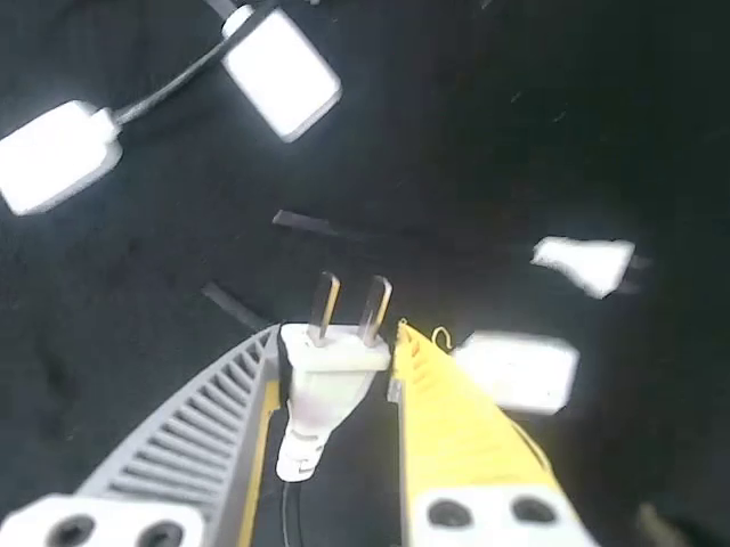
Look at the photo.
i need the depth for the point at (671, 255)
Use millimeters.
259 millimeters
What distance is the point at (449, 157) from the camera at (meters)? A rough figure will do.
0.25 meters
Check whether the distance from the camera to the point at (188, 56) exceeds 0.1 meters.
yes
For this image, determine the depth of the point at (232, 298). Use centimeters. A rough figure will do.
27 centimeters
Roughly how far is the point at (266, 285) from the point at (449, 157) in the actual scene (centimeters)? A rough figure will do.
11 centimeters
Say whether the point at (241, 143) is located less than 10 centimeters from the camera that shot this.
no
